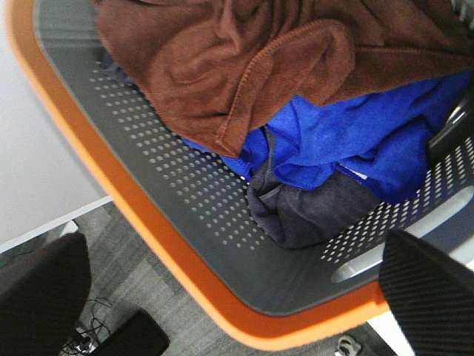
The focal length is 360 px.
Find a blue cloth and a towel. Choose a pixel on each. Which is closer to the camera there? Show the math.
Blue cloth: at (355, 142), depth ≈ 30.4 cm
Towel: at (223, 67), depth ≈ 34.4 cm
Compare the depths: 30.4 < 34.4
Closer: blue cloth
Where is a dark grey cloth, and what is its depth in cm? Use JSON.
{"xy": [311, 211], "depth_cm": 35.1}
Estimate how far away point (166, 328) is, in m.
1.775
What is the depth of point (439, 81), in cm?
28.9
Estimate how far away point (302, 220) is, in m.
0.357
